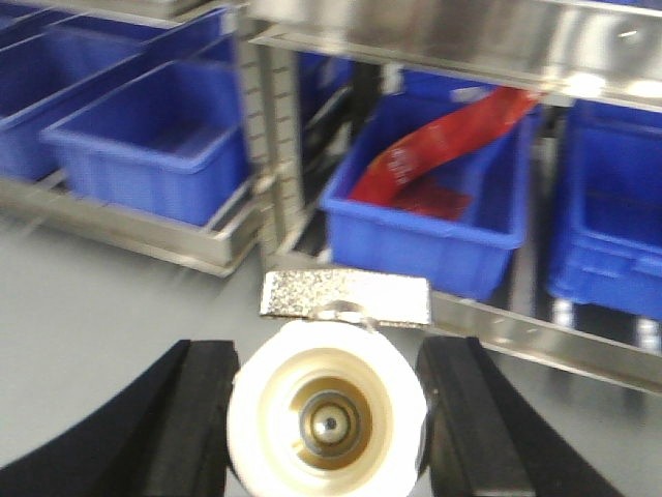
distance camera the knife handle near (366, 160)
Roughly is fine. This image doesn't seem to have a knife handle in it.
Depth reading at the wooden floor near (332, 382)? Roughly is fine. I don't see a wooden floor.
